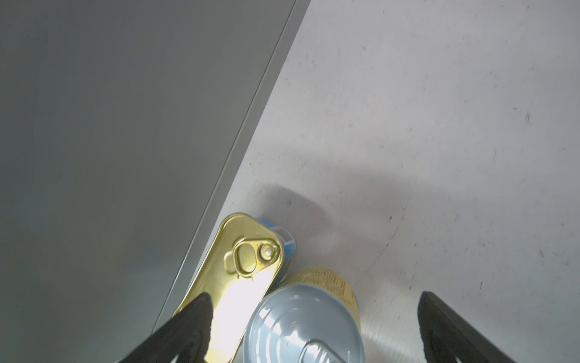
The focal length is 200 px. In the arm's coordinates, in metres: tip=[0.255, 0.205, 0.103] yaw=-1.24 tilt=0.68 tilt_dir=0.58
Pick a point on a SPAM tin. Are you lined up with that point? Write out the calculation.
SPAM tin: at (248, 267)
Going straight down, the gripper lands at: (321, 289)
Offset right in the image ≈ -0.054 m
Offset up in the image ≈ 0.010 m
Image right, in the arm's axes = (cos(yaw), sin(yaw)) = (cos(-1.24), sin(-1.24)) = (0.325, -0.946)
Image up, in the arm's axes = (-sin(yaw), cos(yaw)) = (0.946, 0.325)
Move = offset right × image right + offset up × image up = -0.054 × (0.325, -0.946) + 0.010 × (0.946, 0.325) = (-0.008, 0.054) m
New position = tip + move = (0.255, 0.205) + (-0.008, 0.054) = (0.247, 0.259) m
Distance to move = √((-0.008)² + 0.054²) = 0.055 m
Lined up (within 0.02 m)? 0.055 ≥ 0.02, so no
